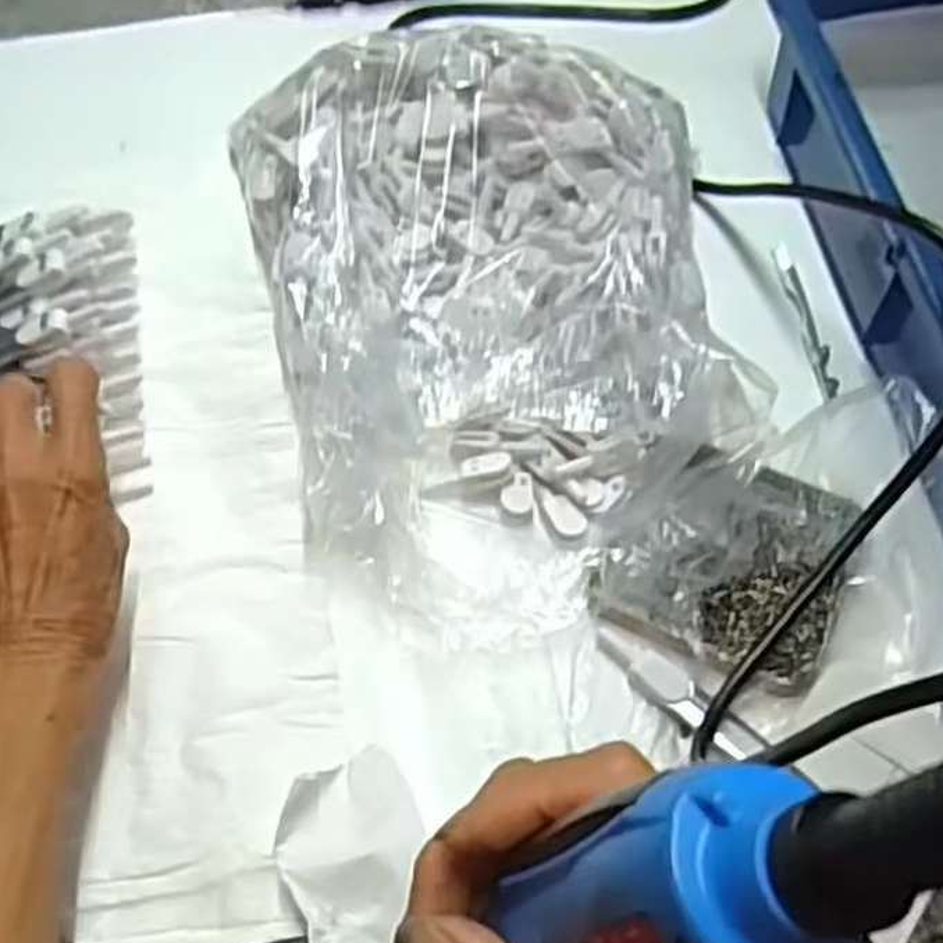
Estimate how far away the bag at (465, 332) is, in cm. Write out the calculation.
Endpoints: (438, 30), (562, 631)
Actual size ~ 28.1 cm
Size in pixels = sqrt((562 - 438)**2 + (631 - 30)**2) = 614 px
Focal length ~ 1050 px
Distance from the camera = focal length * actual size / size in pixels = 1050 * 28.1 / 614 = 48.1 cm
